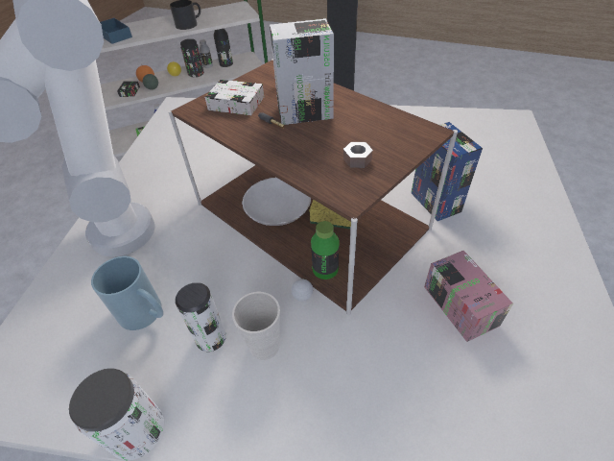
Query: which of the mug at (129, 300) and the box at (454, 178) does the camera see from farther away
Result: box
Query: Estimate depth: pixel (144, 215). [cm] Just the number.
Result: 87.8
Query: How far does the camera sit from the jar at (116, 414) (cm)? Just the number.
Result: 49.7
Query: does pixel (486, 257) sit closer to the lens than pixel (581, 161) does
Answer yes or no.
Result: Yes.
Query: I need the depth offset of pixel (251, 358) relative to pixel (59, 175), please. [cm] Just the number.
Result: -154.0
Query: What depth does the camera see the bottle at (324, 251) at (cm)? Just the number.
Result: 71.6
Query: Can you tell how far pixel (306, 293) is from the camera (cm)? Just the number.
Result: 73.0
